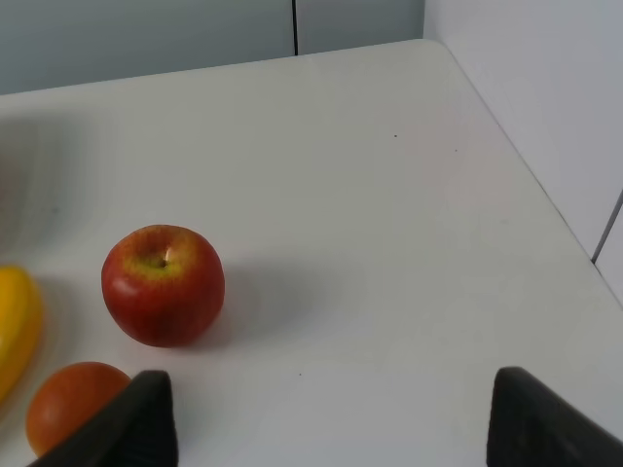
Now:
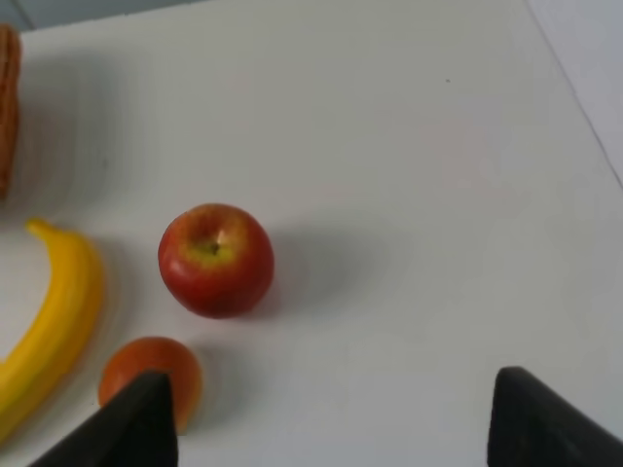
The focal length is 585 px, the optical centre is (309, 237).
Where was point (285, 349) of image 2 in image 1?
[236, 378]
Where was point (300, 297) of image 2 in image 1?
[252, 326]
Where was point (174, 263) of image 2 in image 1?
[117, 280]
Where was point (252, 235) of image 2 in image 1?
[202, 252]
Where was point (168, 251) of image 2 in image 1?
[112, 268]
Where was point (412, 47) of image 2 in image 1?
[358, 109]
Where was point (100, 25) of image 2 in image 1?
[61, 95]
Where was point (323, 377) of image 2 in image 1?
[277, 405]
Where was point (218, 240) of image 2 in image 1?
[166, 257]
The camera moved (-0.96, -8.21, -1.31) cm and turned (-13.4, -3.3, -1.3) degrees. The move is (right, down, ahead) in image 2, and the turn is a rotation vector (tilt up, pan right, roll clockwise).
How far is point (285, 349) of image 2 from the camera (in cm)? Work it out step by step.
Match in image 1: (236, 378)
Lens distortion: small
Corrected for the turn = (236, 378) rotated by (13.4, 3.3, 1.3) degrees = (270, 237)
Disparity in y = 237 − 349 = -112 px
Pixels from centre = 237 − 237 = 0 px
Depth = (focal length × move down − pixels from centre × move ahead) / disparity = (585 × (-8.21) − 0 × (-1.31)) / (-112) = (-4802.85 − 0) / (-112) = -4802.85 / (-112) = 42.9 cm
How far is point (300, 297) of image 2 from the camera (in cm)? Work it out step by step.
Match in image 1: (252, 326)
Lens distortion: small
Corrected for the turn = (252, 326) rotated by (13.4, 3.3, 1.3) degrees = (286, 187)
Disparity in y = 187 − 297 = -110 px
Pixels from centre = 187 − 237 = -50 px
Depth = (focal length × move down − pixels from centre × move ahead) / disparity = (585 × (-8.21) − (-50) × (-1.31)) / (-110) = (-4802.85 − 65.5) / (-110) = -4868.35 / (-110) = 44.3 cm
